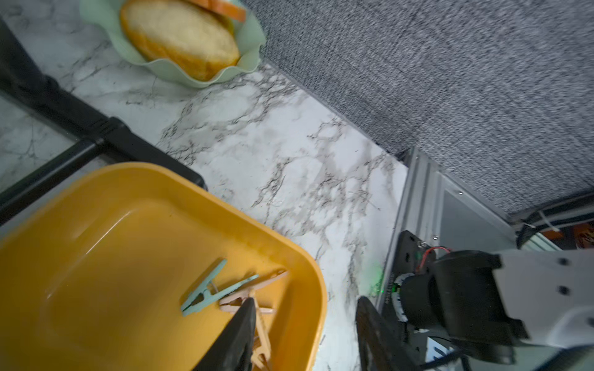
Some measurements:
**Question:** The surface at (128, 297) vs the surface at (429, 239), which is nearer the lens? Reply in plain English.
**Answer:** The surface at (128, 297) is closest.

**Question:** Find the distance between the surface at (77, 261) and the surface at (99, 165). I need it in centimeters. Reply in plain English.
**Answer:** Roughly 9.4 cm.

**Question:** So how far is the surface at (375, 135) from the single orange tray at (96, 250) in centimeters? Reply in plain English.
**Answer:** Straight line: 50.1 cm.

